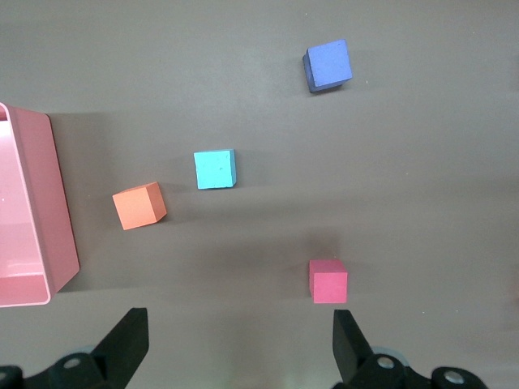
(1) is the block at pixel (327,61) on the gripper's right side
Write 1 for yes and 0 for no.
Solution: 1
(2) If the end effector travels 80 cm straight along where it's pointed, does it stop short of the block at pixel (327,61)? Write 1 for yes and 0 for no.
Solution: 0
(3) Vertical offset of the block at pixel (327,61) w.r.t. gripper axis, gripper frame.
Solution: 24.2 cm up
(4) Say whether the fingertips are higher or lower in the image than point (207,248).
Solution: lower
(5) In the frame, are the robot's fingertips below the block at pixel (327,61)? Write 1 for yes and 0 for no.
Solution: 1
